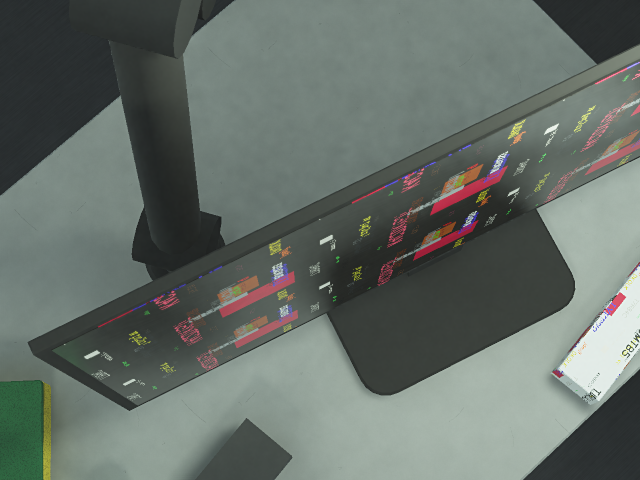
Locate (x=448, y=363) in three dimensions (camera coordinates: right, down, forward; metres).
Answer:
(0.117, 0.113, 1.171)

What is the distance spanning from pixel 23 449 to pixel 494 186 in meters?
0.49

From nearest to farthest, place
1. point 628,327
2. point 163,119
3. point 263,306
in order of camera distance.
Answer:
point 163,119 → point 263,306 → point 628,327

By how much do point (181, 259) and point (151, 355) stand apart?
0.21 metres

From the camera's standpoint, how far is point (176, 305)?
0.76 meters

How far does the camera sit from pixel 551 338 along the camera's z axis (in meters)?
1.19

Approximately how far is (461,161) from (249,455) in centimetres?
45.0

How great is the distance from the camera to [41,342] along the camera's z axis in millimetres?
704

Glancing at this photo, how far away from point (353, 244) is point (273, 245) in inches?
4.93

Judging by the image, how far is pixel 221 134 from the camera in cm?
122.7

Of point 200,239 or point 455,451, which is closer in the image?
point 200,239

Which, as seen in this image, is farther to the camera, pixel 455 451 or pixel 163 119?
pixel 455 451

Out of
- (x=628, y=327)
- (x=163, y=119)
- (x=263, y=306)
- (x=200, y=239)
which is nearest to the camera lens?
(x=163, y=119)

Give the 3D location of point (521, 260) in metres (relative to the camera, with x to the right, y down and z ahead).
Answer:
(0.187, 0.019, 1.191)

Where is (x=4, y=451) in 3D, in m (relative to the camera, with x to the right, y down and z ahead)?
(-0.276, 0.185, 1.124)

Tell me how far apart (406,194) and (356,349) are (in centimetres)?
41.3

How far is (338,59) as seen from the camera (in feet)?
4.08

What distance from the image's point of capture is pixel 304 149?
1224mm

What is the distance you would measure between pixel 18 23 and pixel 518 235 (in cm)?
103.9

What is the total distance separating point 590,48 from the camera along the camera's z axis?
194.0 centimetres

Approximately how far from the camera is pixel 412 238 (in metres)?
0.94

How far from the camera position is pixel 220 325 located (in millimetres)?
894

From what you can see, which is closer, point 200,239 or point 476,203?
point 476,203
